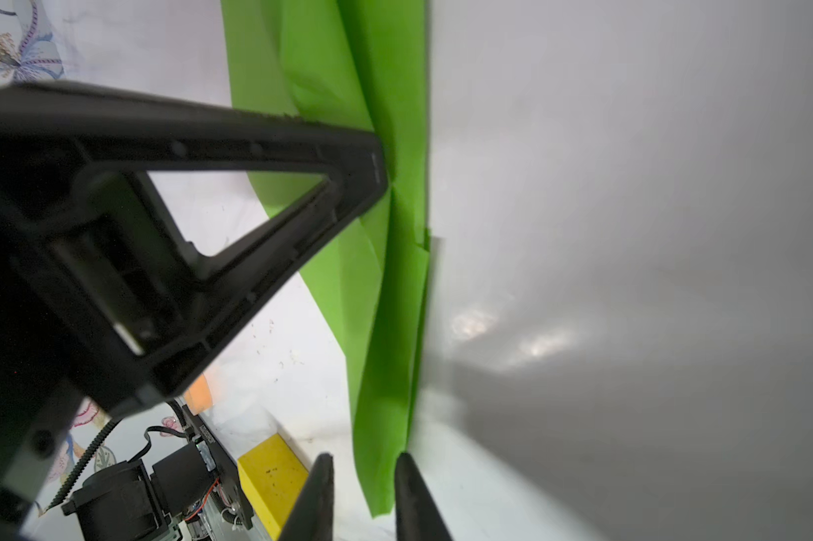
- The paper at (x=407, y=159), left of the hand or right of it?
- Right.
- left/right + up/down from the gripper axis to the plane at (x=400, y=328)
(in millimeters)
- 13 mm to the right and 30 mm up.
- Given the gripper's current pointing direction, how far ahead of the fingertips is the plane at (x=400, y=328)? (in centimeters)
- Roughly 2.3 cm.
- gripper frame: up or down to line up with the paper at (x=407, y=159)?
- Up.
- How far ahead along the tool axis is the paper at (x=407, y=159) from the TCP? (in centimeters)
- Roughly 2.7 cm.
